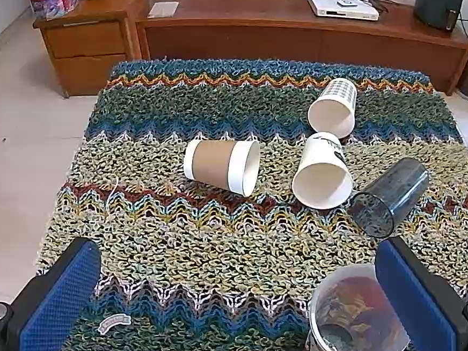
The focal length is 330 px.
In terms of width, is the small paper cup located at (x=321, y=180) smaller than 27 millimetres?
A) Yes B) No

B)

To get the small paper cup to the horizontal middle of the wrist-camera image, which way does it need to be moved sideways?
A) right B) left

B)

